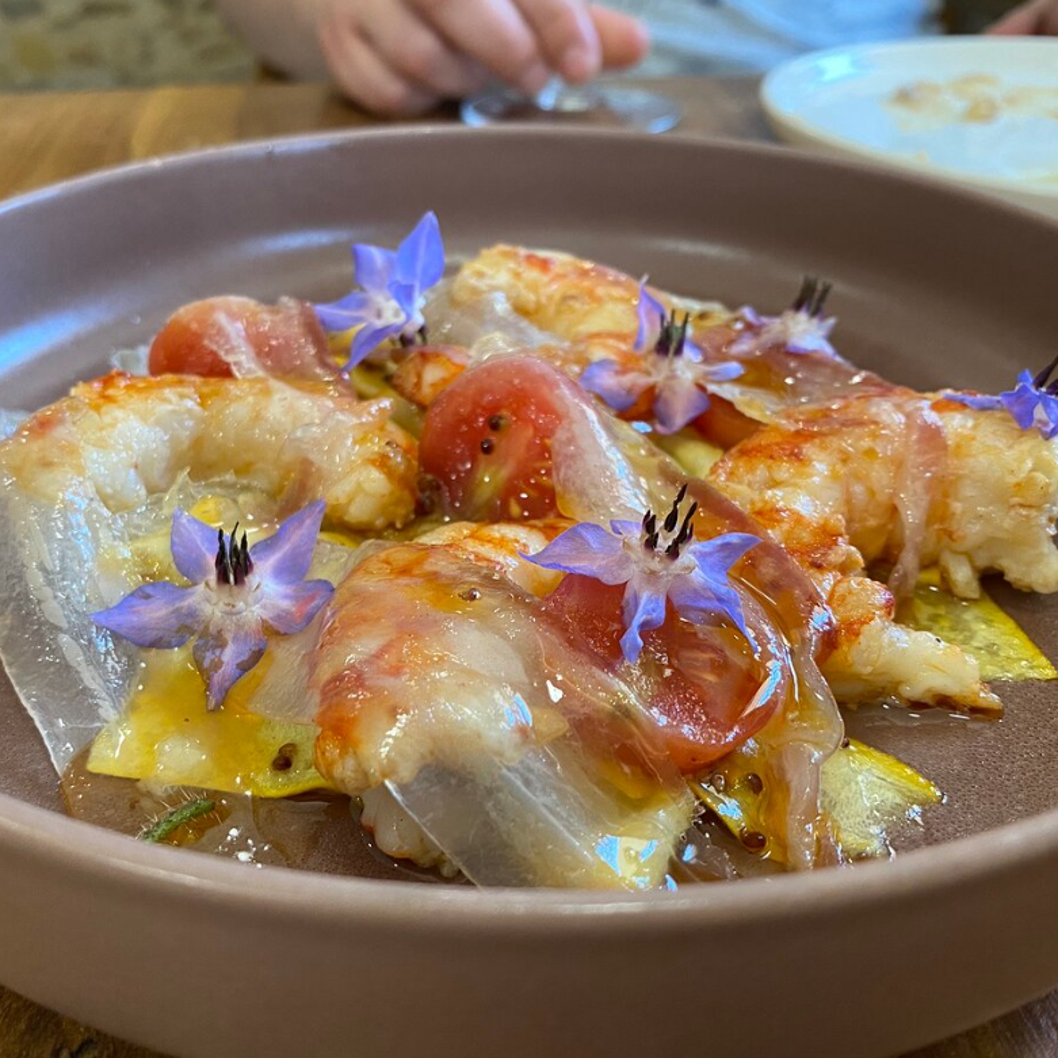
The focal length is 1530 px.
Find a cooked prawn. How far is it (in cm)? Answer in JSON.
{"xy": [485, 722], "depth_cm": 17.0}
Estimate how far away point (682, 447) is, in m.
0.243
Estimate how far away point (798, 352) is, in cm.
25.5
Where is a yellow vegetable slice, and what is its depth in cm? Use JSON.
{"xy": [843, 799], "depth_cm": 18.5}
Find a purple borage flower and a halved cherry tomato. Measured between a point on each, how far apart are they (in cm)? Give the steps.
Purple borage flower: pixel (225, 596), depth ≈ 19.3 cm
Halved cherry tomato: pixel (672, 672), depth ≈ 18.5 cm
Offset across the image ≈ 5.6 cm
Depth offset = 19.3 - 18.5 = 0.8 cm
Distance = sqrt(offset across the image^2 + depth offset^2) = sqrt(5.6^2 + 0.8^2) = 5.7 cm
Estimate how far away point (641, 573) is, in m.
0.185
